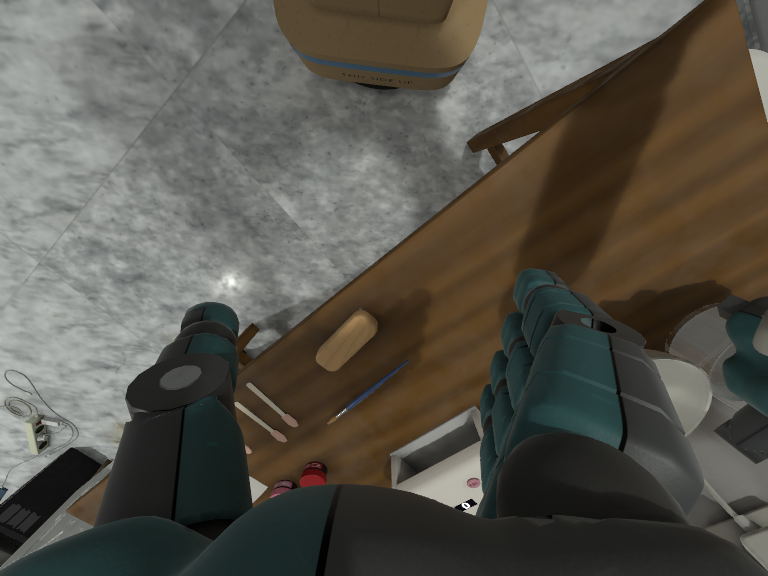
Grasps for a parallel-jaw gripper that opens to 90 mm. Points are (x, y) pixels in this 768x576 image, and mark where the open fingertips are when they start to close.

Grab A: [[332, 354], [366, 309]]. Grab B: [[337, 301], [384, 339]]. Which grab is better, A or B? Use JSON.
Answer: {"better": "B", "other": "too_narrow"}

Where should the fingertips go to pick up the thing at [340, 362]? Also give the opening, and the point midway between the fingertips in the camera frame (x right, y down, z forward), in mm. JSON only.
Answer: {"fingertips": [[328, 309], [368, 354]], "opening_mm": 86, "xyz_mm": [-48, 61, 365]}

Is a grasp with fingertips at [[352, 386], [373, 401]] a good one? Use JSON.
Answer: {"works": true}

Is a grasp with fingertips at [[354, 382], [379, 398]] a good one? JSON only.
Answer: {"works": true}

